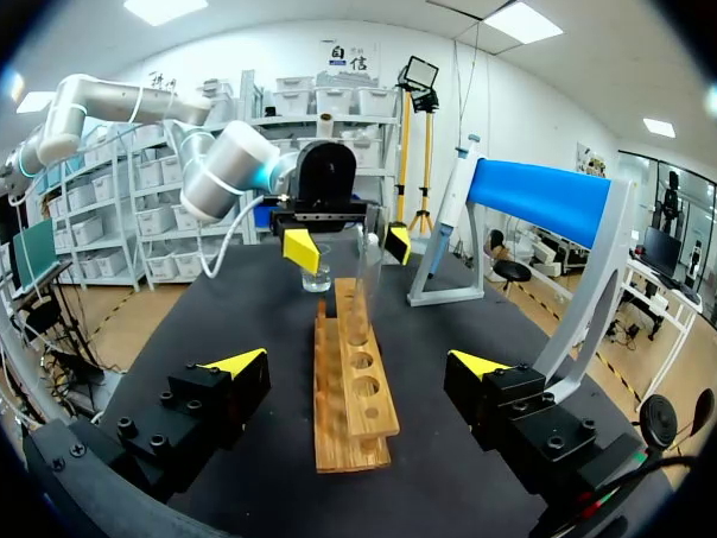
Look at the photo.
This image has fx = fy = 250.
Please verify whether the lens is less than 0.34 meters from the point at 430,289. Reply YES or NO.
NO
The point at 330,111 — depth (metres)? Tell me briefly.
Around 1.60 meters.
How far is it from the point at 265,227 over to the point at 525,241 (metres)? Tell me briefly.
About 2.77 meters apart.
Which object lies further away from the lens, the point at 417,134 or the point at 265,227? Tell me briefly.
The point at 417,134, by depth.
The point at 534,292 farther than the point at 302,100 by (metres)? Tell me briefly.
Looks like 0.44 meters.
